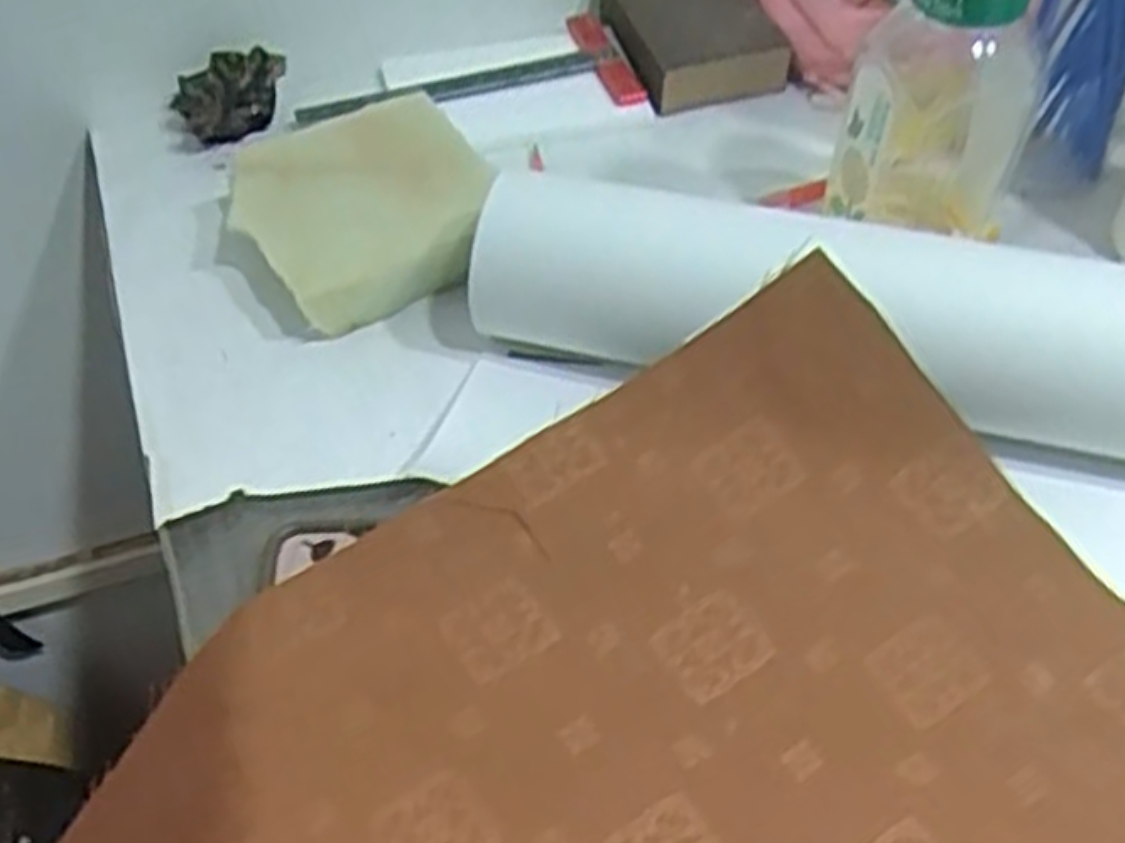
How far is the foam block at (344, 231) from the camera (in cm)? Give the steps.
Endpoints: (264, 260), (477, 153)
Physical size ≈ 10.5 cm
Apparent size = √((477 - 264)² + (260 - 153)²) = 238 px
Focal length ≈ 1140 px
Depth = focal length × physical size / apparent size = 1140 × 10.5 / 238 = 50.3 cm
